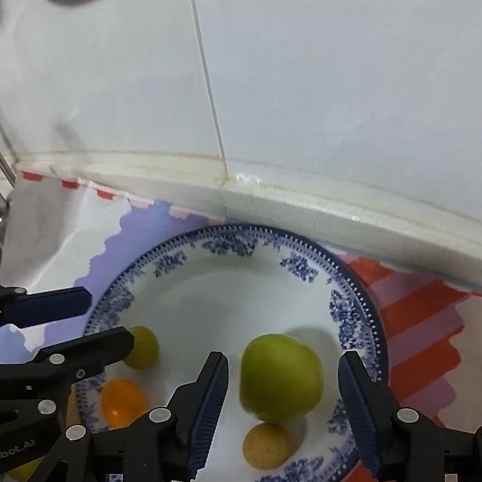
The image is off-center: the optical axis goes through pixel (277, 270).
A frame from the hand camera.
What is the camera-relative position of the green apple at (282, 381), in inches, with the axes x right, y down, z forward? (0.0, 1.9, 5.4)
